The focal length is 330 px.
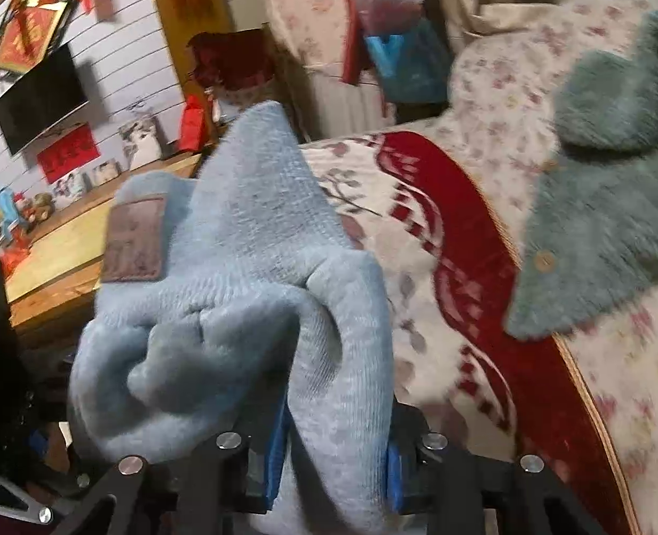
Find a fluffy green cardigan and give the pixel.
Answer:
(650, 181)

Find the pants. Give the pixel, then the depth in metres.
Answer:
(233, 267), 0.101 metres

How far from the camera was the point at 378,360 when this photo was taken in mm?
82

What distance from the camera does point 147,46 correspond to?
4.227 ft

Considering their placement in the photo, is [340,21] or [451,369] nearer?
[451,369]

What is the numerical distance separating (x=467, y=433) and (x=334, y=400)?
0.289 m

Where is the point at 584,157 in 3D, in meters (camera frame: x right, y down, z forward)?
(0.305, -0.139, 0.289)

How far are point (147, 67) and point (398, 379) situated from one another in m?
1.933

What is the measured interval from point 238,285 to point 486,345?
377 mm

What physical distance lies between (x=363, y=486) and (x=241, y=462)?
0.034 meters

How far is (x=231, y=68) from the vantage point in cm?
109.9

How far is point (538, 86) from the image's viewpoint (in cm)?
39.8

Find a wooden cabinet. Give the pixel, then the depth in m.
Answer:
[62,267], 0.736 m

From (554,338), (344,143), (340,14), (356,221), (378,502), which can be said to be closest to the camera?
(378,502)

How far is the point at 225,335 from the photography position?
93mm

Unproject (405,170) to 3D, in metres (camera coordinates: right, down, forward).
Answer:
(0.132, -0.169, 0.541)

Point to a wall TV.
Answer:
[41,96]

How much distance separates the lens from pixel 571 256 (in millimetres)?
297

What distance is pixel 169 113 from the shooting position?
1.542 m

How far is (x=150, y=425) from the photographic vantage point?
0.095 m

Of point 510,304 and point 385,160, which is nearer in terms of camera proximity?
point 510,304
